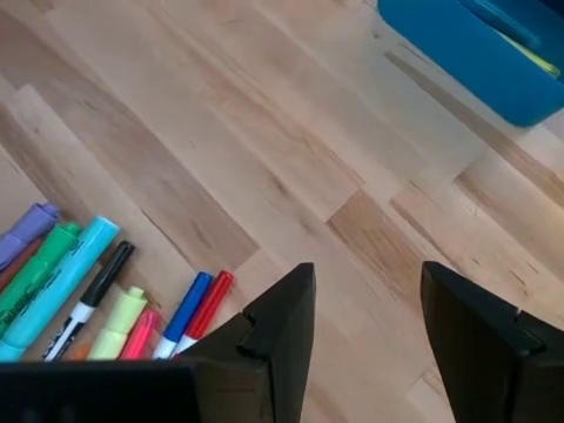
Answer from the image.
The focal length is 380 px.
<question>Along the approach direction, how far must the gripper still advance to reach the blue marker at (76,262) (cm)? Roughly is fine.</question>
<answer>Estimated 13 centimetres.</answer>
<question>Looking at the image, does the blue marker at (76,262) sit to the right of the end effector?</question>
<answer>No.</answer>
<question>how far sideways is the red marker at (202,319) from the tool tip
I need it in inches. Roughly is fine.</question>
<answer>From here, 4 inches to the left.</answer>
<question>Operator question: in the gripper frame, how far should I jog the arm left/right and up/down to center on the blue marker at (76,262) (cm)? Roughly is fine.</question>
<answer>You'd move 18 centimetres to the left and 7 centimetres down.</answer>
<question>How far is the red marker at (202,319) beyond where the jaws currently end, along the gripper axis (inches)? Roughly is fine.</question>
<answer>5 inches from the fingertips.</answer>
